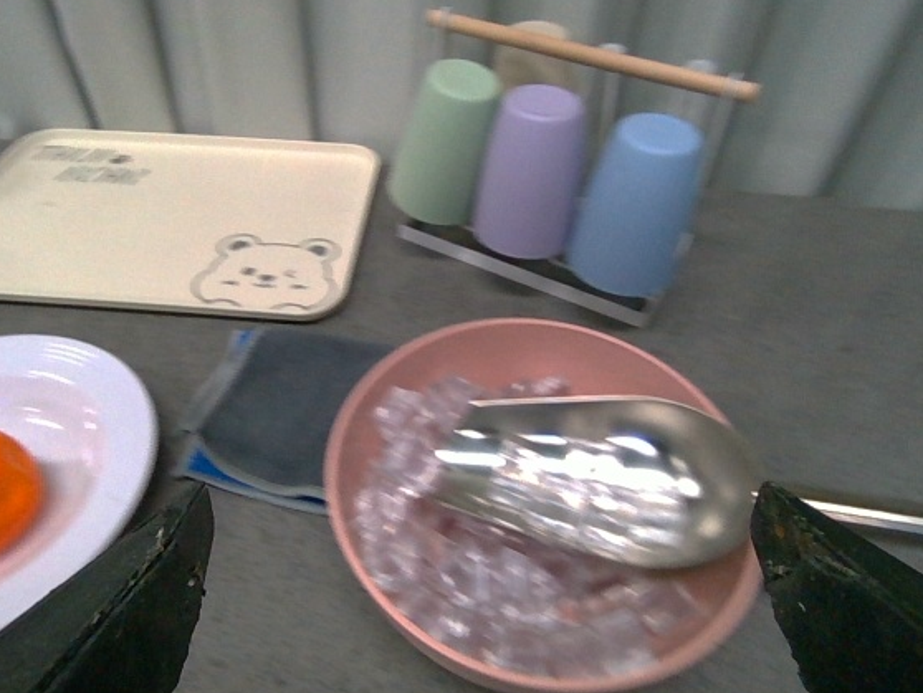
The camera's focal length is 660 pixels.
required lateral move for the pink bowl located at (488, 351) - right
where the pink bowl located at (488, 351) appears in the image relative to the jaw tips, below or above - above
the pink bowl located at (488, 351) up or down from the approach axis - down
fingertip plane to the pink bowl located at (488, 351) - 256mm
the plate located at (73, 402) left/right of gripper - left
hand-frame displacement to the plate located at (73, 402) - left by 235mm, down by 177mm, forward by 282mm
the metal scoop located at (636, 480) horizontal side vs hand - right
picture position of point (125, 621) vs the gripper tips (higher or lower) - lower
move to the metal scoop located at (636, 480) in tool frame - right by 96mm, down by 138mm, forward by 162mm
